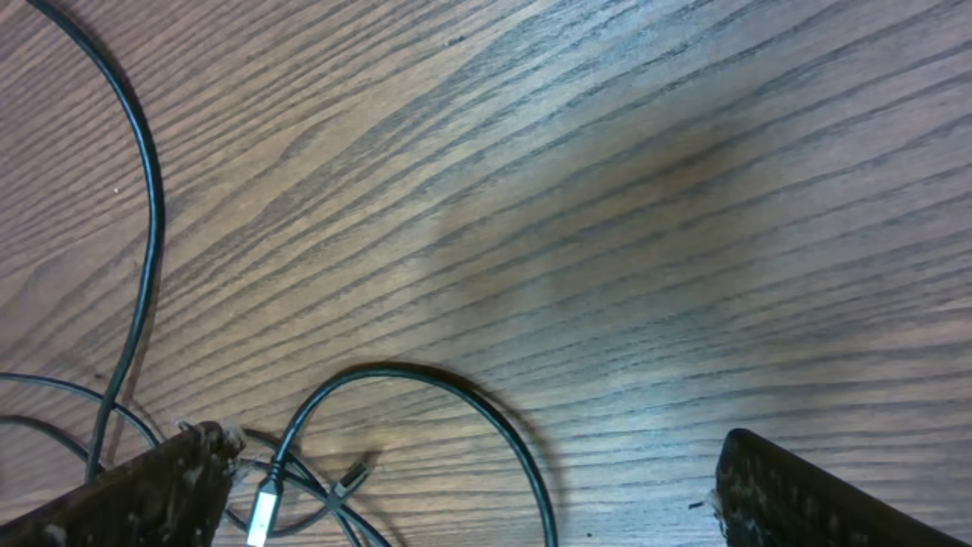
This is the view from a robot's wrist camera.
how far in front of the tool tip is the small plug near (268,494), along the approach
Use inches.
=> 3 in
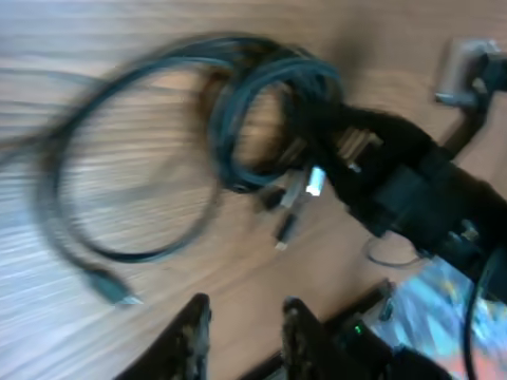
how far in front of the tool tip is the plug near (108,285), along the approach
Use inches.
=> 4 in
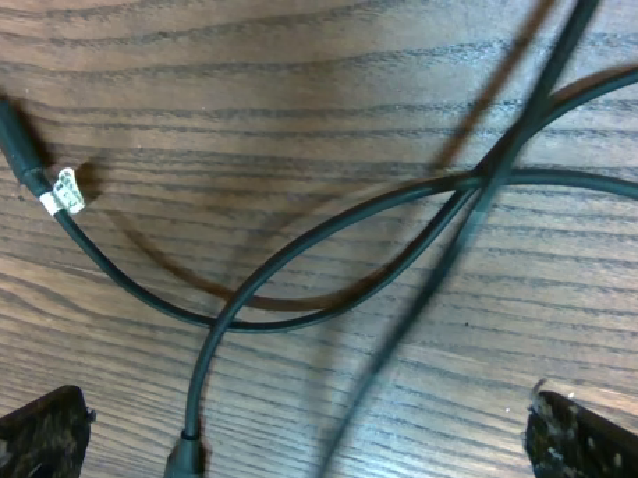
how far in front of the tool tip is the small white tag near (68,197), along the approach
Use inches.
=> 2 in
